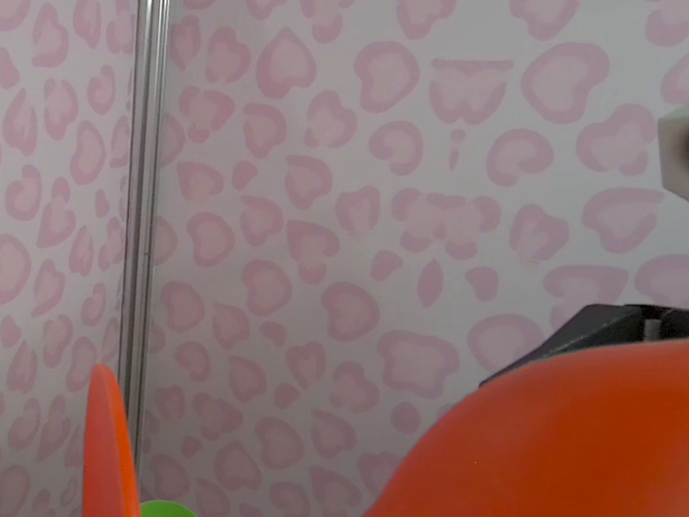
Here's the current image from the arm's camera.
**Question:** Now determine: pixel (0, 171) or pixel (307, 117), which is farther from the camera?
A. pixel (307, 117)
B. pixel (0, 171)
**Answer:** A. pixel (307, 117)

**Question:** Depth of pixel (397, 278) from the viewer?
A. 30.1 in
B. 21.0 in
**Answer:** A. 30.1 in

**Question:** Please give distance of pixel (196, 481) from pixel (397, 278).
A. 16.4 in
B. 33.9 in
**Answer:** A. 16.4 in

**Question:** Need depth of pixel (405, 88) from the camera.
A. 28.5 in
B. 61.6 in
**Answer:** A. 28.5 in

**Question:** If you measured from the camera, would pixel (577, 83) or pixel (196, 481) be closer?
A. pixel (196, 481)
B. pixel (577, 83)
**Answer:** B. pixel (577, 83)

